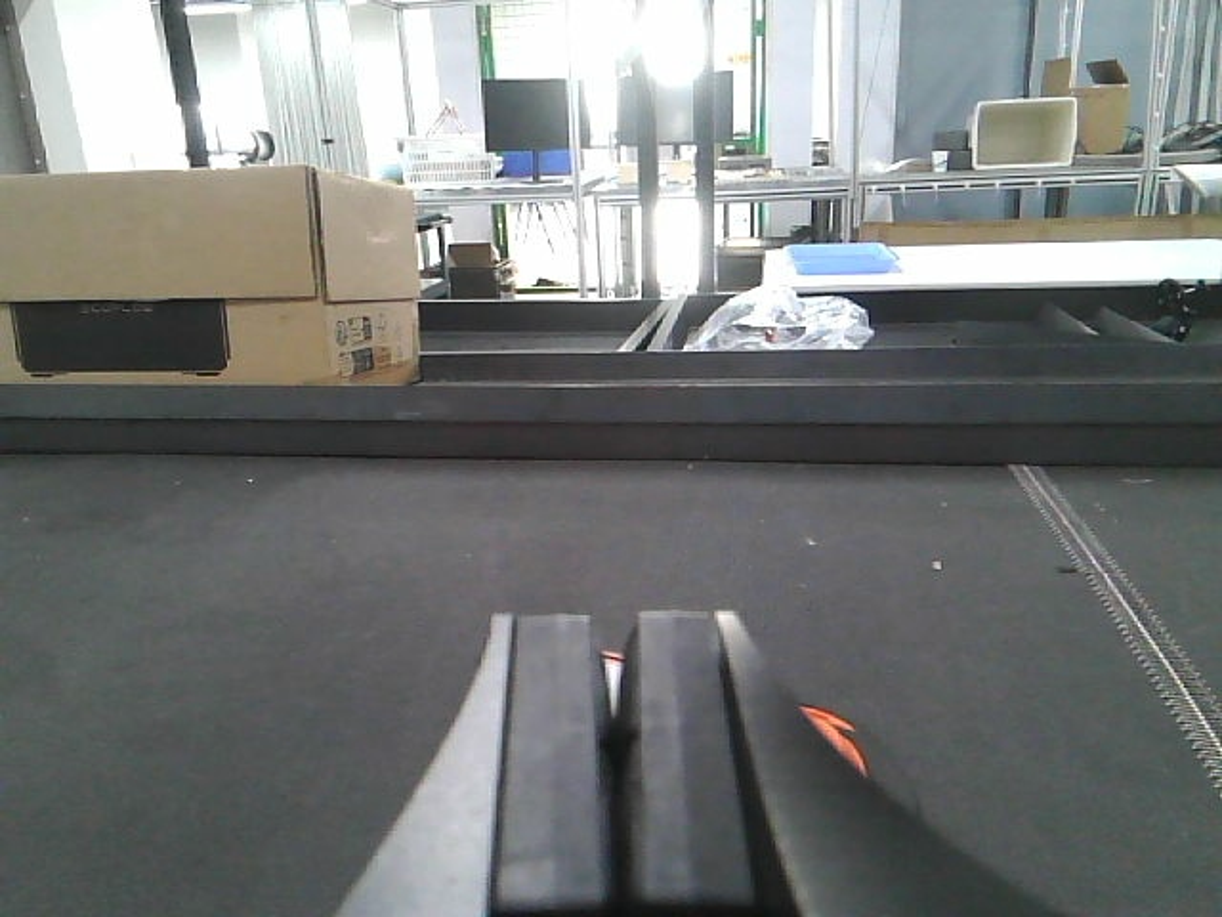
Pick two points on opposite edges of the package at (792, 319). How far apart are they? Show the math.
Actual span ≈ 27.7 cm
Edge pixels: (709, 319), (867, 319)
Span in the image = 867 − 709 = 158 px
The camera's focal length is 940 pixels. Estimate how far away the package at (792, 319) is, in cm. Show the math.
Depth = focal length × actual span / span in the image = 940 × 27.7 / 158 = 164.8 cm
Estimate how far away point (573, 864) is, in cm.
7.7
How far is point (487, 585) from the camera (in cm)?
70.7
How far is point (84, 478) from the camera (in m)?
0.977
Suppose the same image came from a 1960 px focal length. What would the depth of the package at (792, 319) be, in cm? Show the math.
Depth = focal length × actual span / span in the image = 1960 × 27.7 / 158 = 343.6 cm
